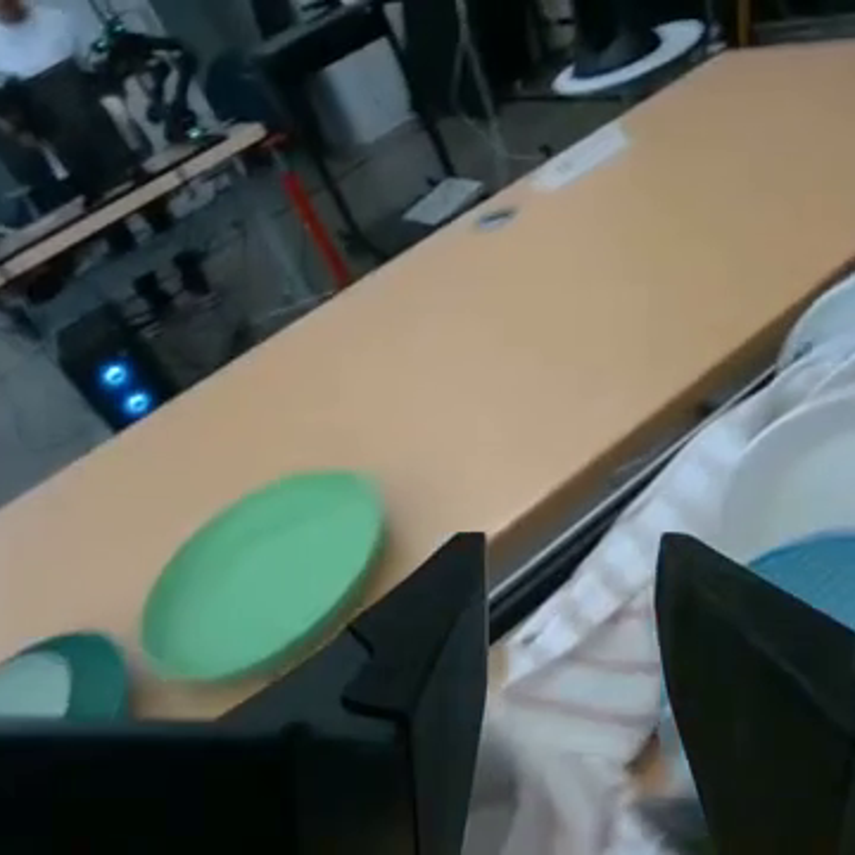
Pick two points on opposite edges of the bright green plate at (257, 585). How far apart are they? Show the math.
Actual span ≈ 24.3 cm
Opposite edges: (149, 656), (378, 497)
Apparent span = sqrt((378 - 149)^2 + (656 - 497)^2) = 279 px
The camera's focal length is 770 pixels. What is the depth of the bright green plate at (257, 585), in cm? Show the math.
Depth = focal length * actual span / apparent span = 770 * 24.3 / 279 = 67.1 cm
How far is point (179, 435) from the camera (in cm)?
106.4
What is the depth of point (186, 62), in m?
2.660
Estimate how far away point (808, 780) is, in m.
0.061
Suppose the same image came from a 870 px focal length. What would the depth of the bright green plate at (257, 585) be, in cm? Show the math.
Depth = focal length * actual span / apparent span = 870 * 24.3 / 279 = 75.8 cm
